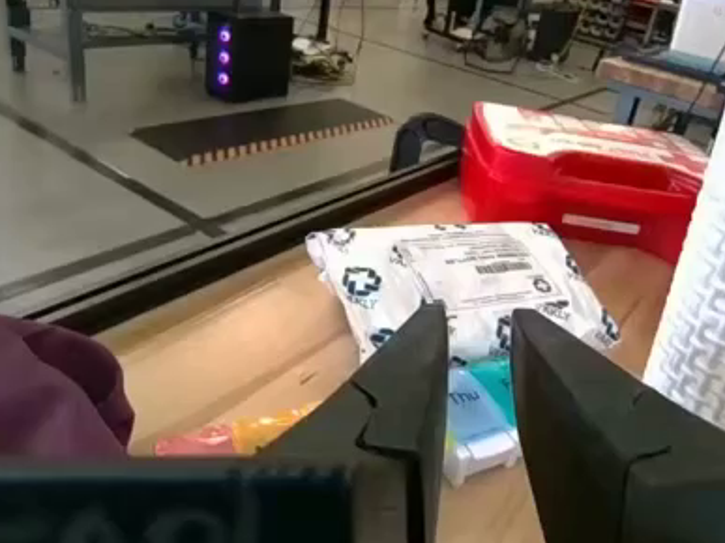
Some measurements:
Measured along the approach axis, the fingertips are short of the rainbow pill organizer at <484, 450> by 15 cm.
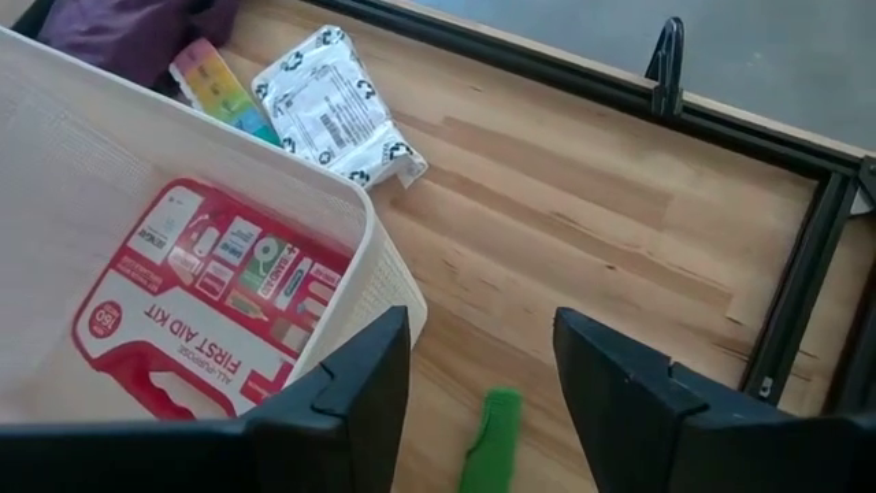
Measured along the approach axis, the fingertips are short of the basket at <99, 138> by 30 cm.
